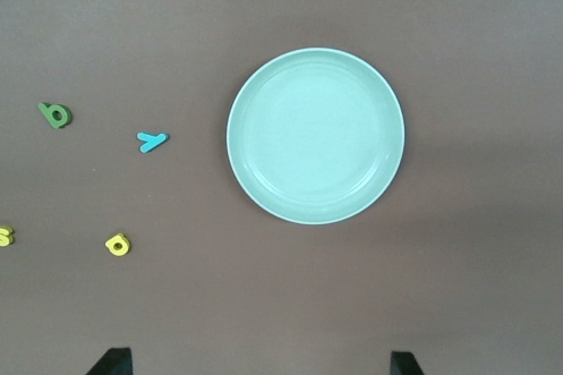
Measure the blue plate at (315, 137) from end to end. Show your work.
Physical span ≈ 19.7 cm
Edges: (227, 135), (403, 135)
Span in pixels = 403 - 227 = 176 px
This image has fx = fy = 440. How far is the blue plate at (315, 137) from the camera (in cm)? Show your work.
Depth = focal length × physical span / span in pixels = 440 × 19.7 / 176 = 49.2 cm
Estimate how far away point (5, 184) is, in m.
0.530
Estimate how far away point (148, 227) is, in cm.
54.8
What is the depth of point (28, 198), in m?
0.536
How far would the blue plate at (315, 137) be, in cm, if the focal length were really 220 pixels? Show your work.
Depth = focal length × physical span / span in pixels = 220 × 19.7 / 176 = 24.6 cm
